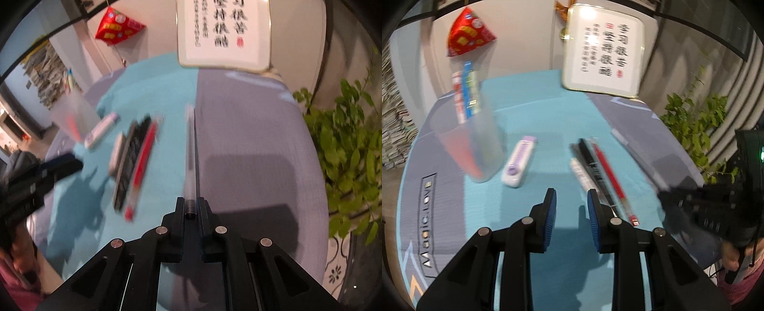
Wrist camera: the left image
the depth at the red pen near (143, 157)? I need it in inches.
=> About 6.6 inches
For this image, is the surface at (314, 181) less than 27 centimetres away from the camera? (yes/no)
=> Yes
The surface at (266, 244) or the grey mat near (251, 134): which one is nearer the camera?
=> The surface at (266, 244)
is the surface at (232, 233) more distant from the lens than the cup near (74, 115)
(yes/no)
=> No
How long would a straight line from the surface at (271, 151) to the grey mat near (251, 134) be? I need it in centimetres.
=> About 3.1 centimetres
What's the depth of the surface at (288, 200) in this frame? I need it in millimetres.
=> About 110 millimetres
